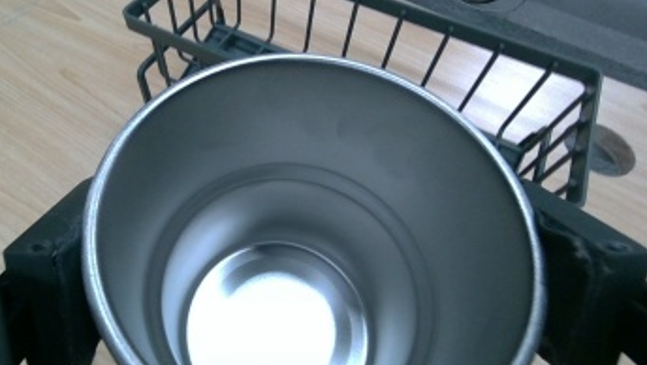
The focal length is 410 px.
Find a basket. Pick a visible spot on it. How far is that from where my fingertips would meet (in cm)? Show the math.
Where the fingertips would meet: pixel (298, 187), depth ≈ 11.2 cm
Basket: pixel (512, 83), depth ≈ 33.7 cm
Ahead = object depth − fingertip depth = 33.7 − 11.2 = 22.5 cm
Right of the fingertips ≈ 19.6 cm
Down from the fingertips ≈ -7.3 cm
Distance = √(ahead² + right² + down²) = √(22.5² + 19.6² + (-7.3)²) = 30.7 cm
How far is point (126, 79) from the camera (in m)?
0.328
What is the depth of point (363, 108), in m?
0.086
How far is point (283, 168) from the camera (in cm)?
10.2
